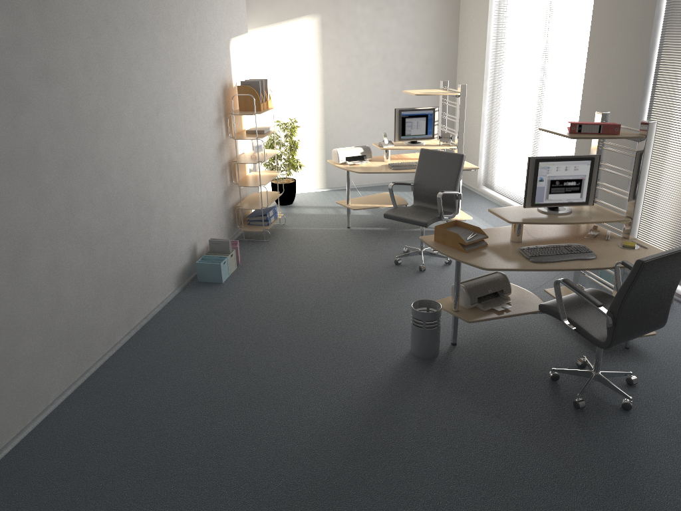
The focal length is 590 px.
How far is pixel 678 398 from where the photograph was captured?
3.68 metres

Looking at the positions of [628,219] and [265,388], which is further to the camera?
[628,219]

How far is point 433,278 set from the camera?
5.46m

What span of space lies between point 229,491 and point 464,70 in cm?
672

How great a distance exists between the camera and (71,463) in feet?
10.6

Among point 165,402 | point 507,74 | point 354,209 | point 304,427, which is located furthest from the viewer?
point 507,74

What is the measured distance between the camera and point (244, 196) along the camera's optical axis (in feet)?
22.5

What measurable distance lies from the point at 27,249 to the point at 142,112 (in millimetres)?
1602

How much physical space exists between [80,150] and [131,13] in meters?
1.22

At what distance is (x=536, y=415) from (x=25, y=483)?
9.45 ft

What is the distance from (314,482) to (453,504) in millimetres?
716

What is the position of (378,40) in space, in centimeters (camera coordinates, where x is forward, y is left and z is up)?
(789, -51, 287)

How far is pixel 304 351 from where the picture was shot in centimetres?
429

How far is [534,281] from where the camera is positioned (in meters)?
5.35

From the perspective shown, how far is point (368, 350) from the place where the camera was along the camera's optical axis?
4.28 metres

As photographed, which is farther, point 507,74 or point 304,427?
point 507,74

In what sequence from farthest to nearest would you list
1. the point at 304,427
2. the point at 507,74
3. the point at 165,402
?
the point at 507,74 → the point at 165,402 → the point at 304,427

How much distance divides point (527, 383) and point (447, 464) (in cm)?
99

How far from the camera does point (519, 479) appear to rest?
3059 millimetres

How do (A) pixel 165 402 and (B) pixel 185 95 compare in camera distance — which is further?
(B) pixel 185 95

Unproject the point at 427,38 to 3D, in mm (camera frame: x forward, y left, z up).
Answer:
(8057, -1186, 2957)

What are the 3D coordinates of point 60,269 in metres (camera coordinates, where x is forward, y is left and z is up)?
(3.74, 1.77, -0.09)

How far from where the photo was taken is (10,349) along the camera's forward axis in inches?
132
